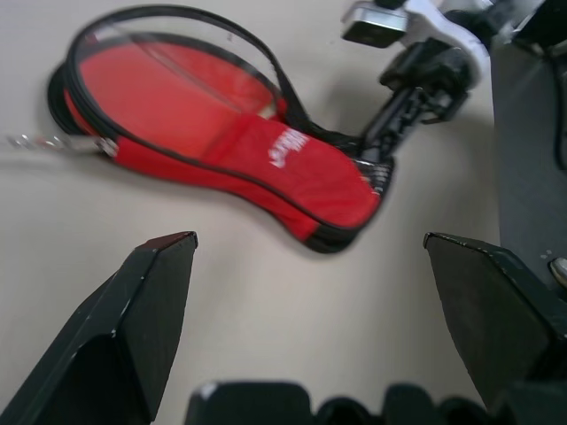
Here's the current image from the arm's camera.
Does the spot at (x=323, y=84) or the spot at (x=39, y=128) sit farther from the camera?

the spot at (x=323, y=84)

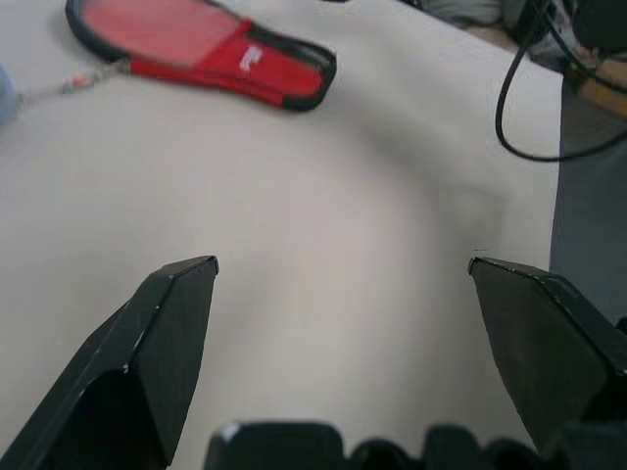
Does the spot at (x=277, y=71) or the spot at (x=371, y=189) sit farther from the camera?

the spot at (x=277, y=71)

